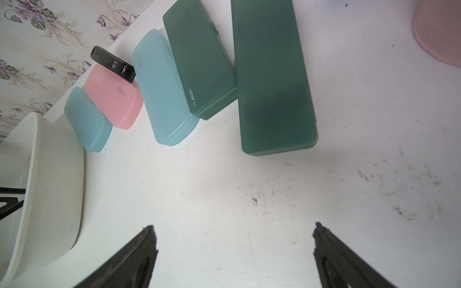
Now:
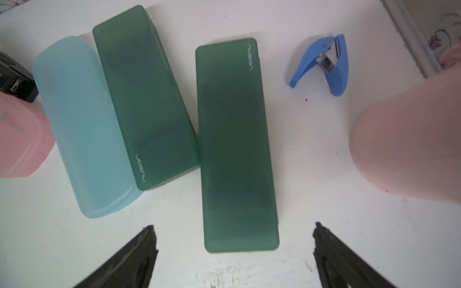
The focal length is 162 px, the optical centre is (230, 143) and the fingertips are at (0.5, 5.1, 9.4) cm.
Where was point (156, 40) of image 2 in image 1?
[202, 5]
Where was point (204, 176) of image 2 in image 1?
[240, 93]
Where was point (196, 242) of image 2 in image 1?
[237, 158]
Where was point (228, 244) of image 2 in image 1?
[263, 145]
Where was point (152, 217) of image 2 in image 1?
[202, 144]
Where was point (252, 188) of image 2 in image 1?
[286, 92]
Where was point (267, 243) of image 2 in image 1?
[303, 136]
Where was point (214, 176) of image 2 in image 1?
[249, 90]
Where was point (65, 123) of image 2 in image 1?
[148, 85]
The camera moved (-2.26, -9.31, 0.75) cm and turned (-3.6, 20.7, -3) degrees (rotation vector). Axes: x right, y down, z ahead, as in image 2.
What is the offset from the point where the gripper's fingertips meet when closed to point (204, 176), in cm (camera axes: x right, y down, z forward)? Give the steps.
Match in image 1: (240, 93)
Lens distortion: small
Without the rotation = (240, 93) rotated by (3.6, -20.7, 3) degrees = (183, 78)
Parallax in y = 78 - 176 = -98 px
Pixels from centre = 78 - 143 = -65 px
Depth = (focal length · move down - pixels from centre · move ahead) / parallax = (162 · (-9.31) - (-65) · 0.75) / (-98) = (-1508.22 - (-48.75)) / (-98) = -1459.47 / (-98) = 14.9 cm
Right of the camera ≈ -2.4 cm
Down from the camera ≈ 2.8 cm
Offset = (right, down, depth) - fingertips = (-2.4, 2.8, 14.9) - (0.5, 5.1, 9.4) = (-2.9, -2.3, 5.5) cm
Is that point where the fingertips would close? no
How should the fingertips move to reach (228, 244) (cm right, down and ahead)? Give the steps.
Match in image 1: (263, 145)
Lens distortion: small
Without the rotation = (263, 145) rotated by (3.6, -20.7, 3) degrees = (204, 135)
Parallax in y = 135 - 244 = -109 px
Pixels from centre = 135 - 143 = -8 px
Depth = (focal length · move down - pixels from centre · move ahead) / parallax = (162 · (-9.31) - (-8) · 0.75) / (-109) = (-1508.22 - (-6)) / (-109) = -1502.22 / (-109) = 13.8 cm
Right of the camera ≈ -0.2 cm
Down from the camera ≈ 8.1 cm
Offset = (right, down, depth) - fingertips = (-0.2, 8.1, 13.8) - (0.5, 5.1, 9.4) = (-0.7, 3.0, 4.4) cm
Is that point where the fingertips would close? no
